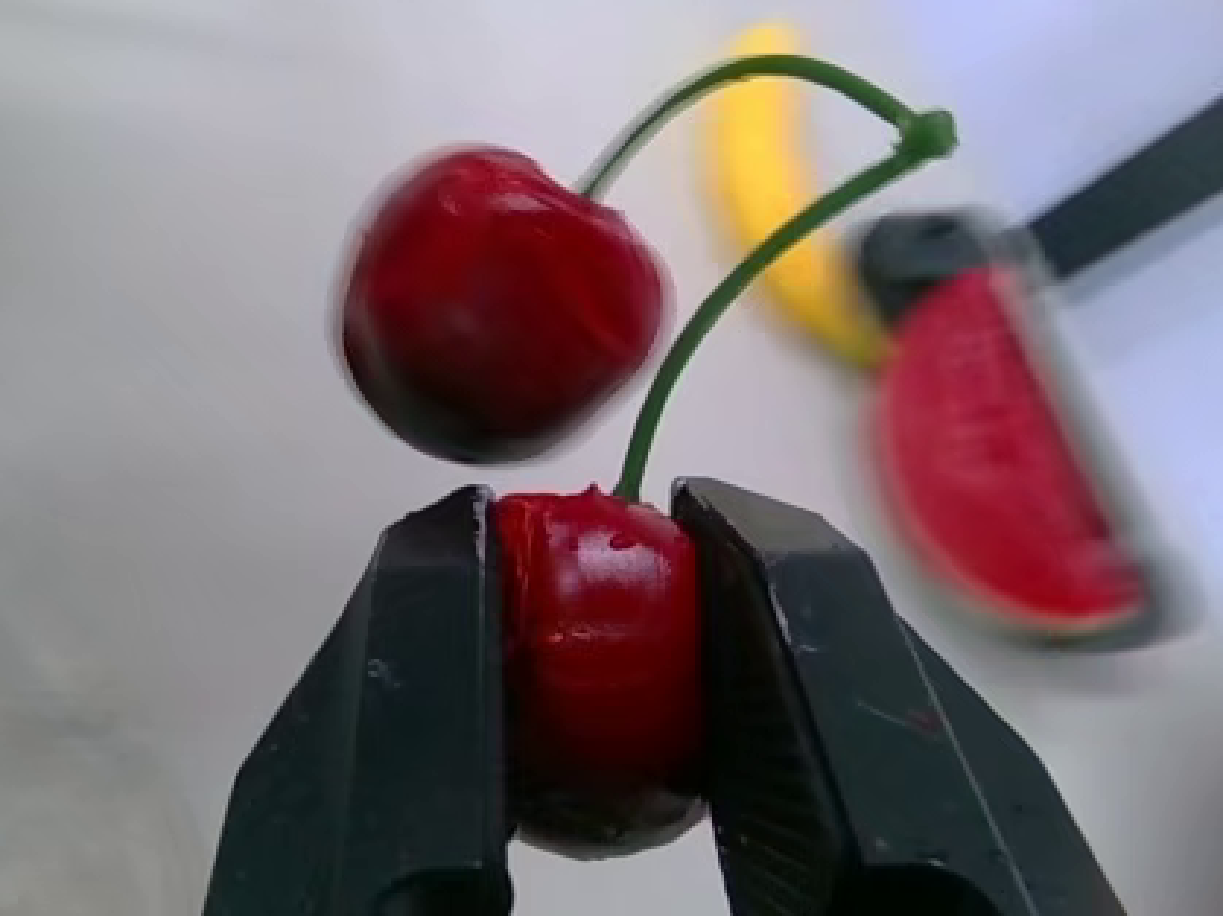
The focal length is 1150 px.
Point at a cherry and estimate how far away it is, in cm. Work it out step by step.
Pixel: (506, 296)
Edges: (413, 445), (567, 191)
Apparent span = √((567 − 413)² + (445 − 191)²) = 297 px
Actual span ≈ 2.5 cm
Distance from the camera = focal length × actual span ÷ apparent span = 1150 × 2.5 ÷ 297 = 9.7 cm
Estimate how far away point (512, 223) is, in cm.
8.8
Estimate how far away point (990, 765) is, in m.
0.063
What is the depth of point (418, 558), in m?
0.079
